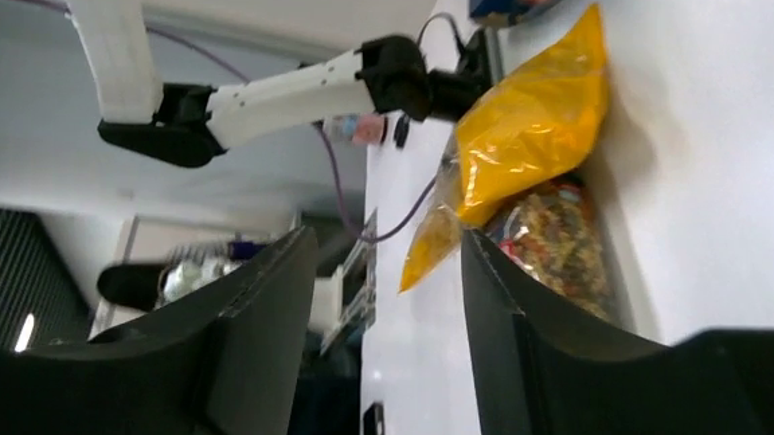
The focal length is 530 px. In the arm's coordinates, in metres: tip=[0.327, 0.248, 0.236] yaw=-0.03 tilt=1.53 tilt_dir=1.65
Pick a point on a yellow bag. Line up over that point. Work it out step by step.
Yellow bag: at (528, 132)
Spot straight below the gripper: right of the picture
Error right in the picture ≈ -0.123 m
Error up in the picture ≈ 0.164 m
Picture right, in the arm's axes = (cos(yaw), sin(yaw)) = (cos(-0.03), sin(-0.03)) = (1.000, -0.030)
Picture up, in the arm's axes = (-sin(yaw), cos(yaw)) = (0.030, 1.000)
Move = error right × picture right + error up × picture up = -0.123 × (1.000, -0.030) + 0.164 × (0.030, 1.000) = (-0.118, 0.168) m
Goal = tip + move = (0.327, 0.248) + (-0.118, 0.168) = (0.209, 0.416) m
Distance to move = √((-0.118)² + 0.168²) = 0.205 m
Lined up to begin with (within 0.02 m)? 0.205 ≥ 0.02, so no
